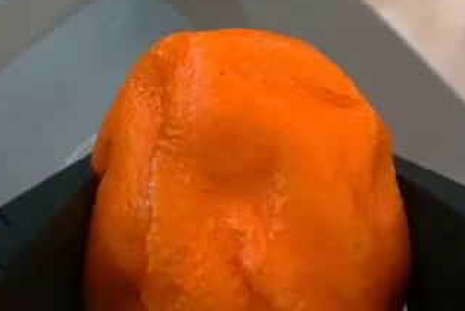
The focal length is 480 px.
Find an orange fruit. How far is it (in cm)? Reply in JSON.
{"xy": [249, 183], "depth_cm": 7.7}
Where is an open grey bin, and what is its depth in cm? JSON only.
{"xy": [19, 22], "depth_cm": 18.4}
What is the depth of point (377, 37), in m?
0.179
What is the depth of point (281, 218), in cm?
7.4
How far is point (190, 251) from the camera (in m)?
0.072
